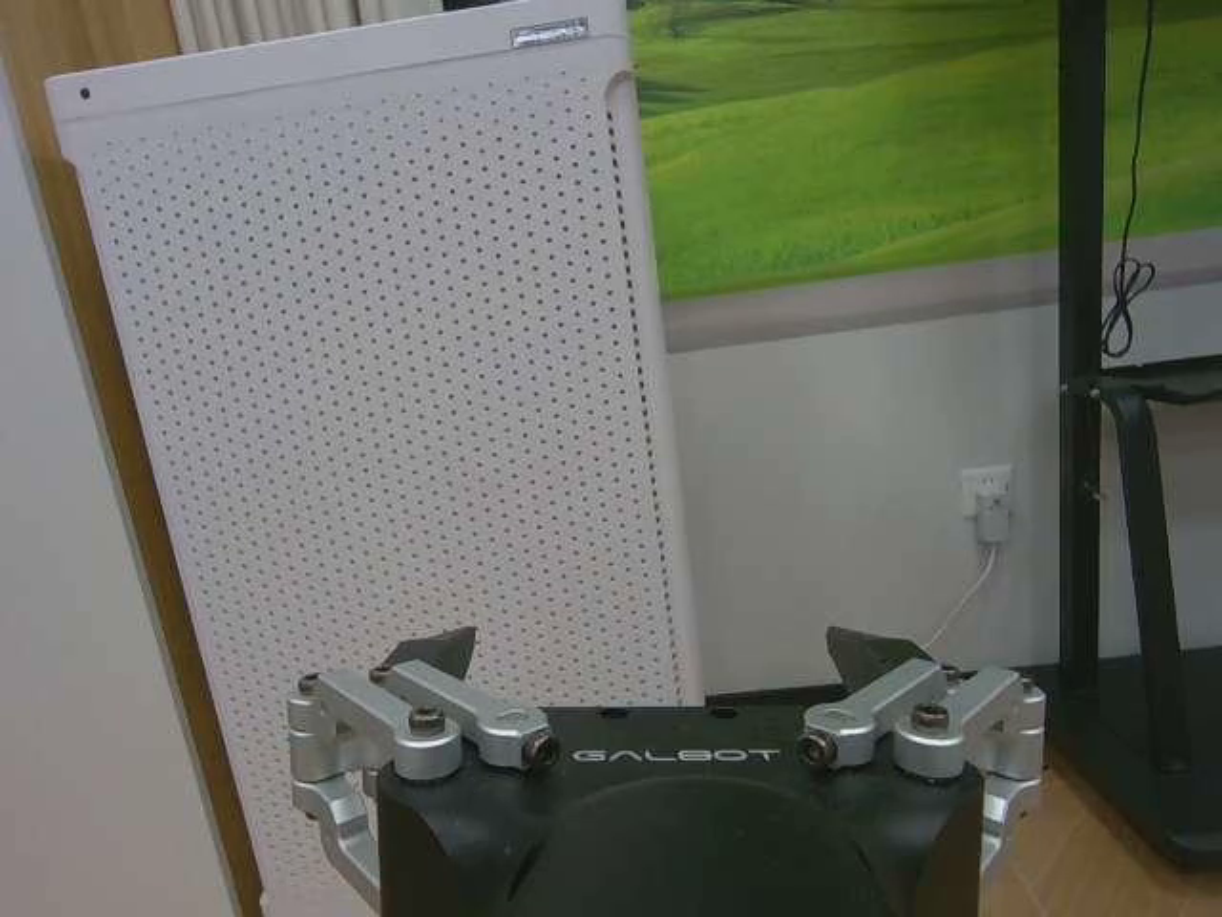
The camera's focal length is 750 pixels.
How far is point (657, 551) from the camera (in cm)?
77.7
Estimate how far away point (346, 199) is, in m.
0.712
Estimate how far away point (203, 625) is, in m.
0.823
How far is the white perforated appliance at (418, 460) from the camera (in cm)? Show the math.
Physical span ≈ 54.2 cm
Edges: (162, 503), (669, 419)
Span in the image = √((669 - 162)² + (503 - 419)²) = 514 px
Depth = focal length × physical span / span in the image = 750 × 54.2 / 514 = 79.1 cm
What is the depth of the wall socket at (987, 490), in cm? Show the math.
Physical span ≈ 8.0 cm
Edges: (961, 490), (1011, 490)
Span in the image = 1011 - 961 = 50 px
Depth = focal length × physical span / span in the image = 750 × 8.0 / 50 = 120.0 cm
